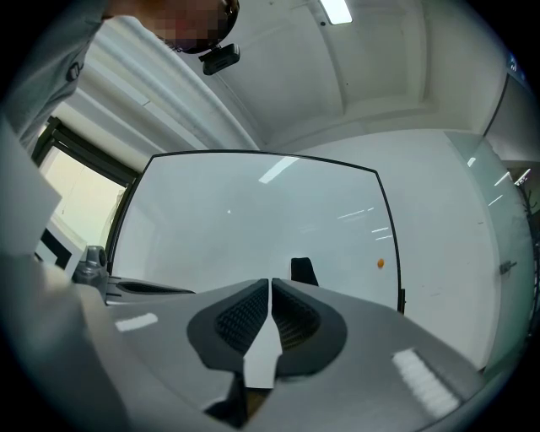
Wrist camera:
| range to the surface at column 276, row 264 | 363 mm |
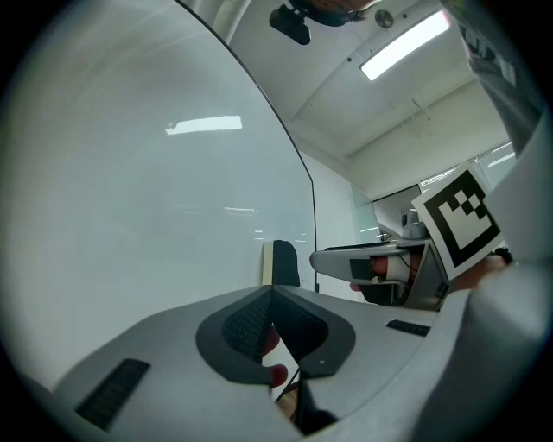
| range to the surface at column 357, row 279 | 116 mm |
